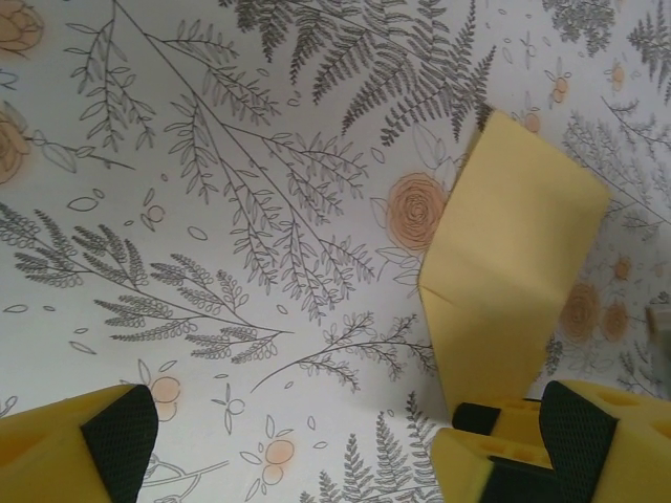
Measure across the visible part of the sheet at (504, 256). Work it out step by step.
Real size ≈ 16.4 cm
Opposite edges: (446, 401), (550, 145)
Apparent size = sqrt((550 - 446)^2 + (401 - 145)^2) = 276 px
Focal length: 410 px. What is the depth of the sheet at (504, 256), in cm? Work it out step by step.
Distance = focal length * real size / apparent size = 410 * 16.4 / 276 = 24.4 cm
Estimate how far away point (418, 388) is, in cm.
21.1
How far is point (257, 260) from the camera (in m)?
0.171
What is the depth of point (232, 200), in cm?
16.5
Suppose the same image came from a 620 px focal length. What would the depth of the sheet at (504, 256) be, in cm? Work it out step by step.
Distance = focal length * real size / apparent size = 620 * 16.4 / 276 = 36.8 cm
